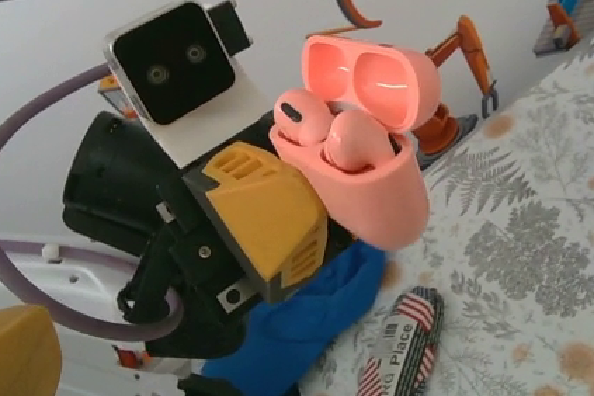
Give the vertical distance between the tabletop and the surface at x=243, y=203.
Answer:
~14.4 inches.
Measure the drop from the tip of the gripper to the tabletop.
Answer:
~14.8 inches.
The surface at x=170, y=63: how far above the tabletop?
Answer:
~15.6 inches.
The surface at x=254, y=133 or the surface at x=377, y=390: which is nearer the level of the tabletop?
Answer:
The surface at x=377, y=390.
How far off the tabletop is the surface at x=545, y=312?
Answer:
~0.0 inches.
